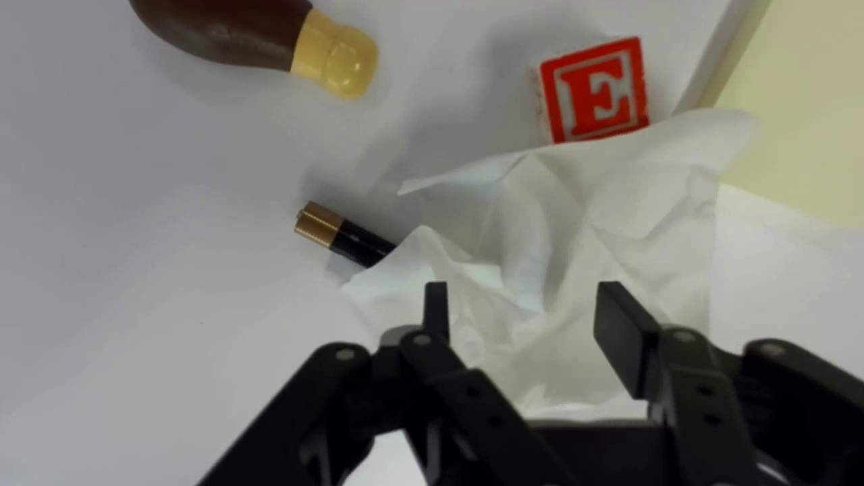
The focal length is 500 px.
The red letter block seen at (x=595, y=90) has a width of 0.030 m.
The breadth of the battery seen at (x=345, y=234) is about 0.014 m.
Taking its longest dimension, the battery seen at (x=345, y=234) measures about 0.037 m.
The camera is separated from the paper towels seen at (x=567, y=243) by 0.170 m.
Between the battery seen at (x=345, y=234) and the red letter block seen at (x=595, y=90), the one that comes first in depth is the red letter block.
